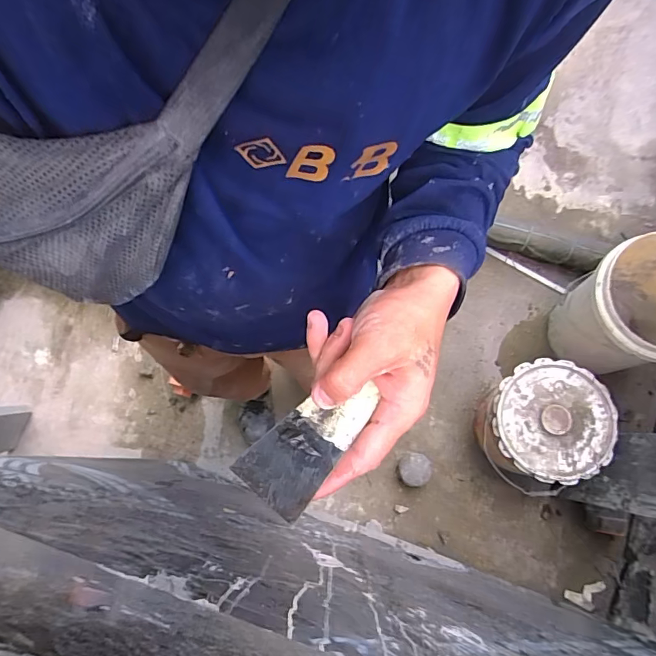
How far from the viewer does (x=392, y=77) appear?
0.772 ft

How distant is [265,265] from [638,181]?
163.4 centimetres

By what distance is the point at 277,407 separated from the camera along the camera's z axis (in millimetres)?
1305

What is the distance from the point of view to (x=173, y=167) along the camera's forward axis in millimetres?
248

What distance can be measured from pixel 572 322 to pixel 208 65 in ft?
4.147

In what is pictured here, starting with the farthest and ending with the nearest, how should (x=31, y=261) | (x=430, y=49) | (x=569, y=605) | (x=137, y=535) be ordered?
(x=569, y=605) > (x=137, y=535) > (x=31, y=261) > (x=430, y=49)

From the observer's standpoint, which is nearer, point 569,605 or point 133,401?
point 569,605

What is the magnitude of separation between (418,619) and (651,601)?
0.914 meters

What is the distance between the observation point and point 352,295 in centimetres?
54.7

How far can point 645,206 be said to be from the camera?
60.71 inches

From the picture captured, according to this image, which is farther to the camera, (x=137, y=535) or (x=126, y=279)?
(x=137, y=535)

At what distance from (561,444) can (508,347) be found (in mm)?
397

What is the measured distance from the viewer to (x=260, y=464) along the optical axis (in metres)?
0.273

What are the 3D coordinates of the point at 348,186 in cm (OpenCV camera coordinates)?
(1.3, -9.0, 30.7)

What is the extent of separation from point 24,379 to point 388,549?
1189 millimetres

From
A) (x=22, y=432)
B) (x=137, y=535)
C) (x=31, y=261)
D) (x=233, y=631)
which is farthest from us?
(x=22, y=432)

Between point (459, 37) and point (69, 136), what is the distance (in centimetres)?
20.4

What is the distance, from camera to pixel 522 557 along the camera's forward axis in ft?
3.860

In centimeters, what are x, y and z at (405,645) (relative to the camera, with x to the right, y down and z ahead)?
(7.5, 30.9, 40.1)

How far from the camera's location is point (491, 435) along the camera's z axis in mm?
1132

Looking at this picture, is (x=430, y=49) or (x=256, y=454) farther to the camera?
(x=256, y=454)

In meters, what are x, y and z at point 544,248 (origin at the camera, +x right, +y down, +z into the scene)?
(0.697, -0.243, 1.486)

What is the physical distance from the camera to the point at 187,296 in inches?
16.39
